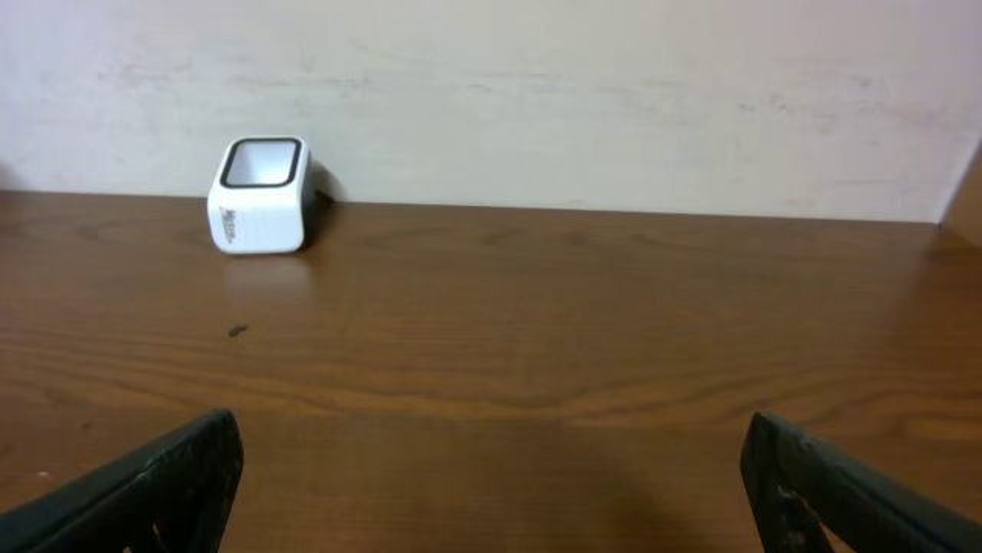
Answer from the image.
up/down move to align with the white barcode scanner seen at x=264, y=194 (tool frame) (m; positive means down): 0.056
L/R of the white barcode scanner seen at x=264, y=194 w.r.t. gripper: left
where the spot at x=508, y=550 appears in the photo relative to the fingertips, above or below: below
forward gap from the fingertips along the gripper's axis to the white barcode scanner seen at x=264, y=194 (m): 0.389
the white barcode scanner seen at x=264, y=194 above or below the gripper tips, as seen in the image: above
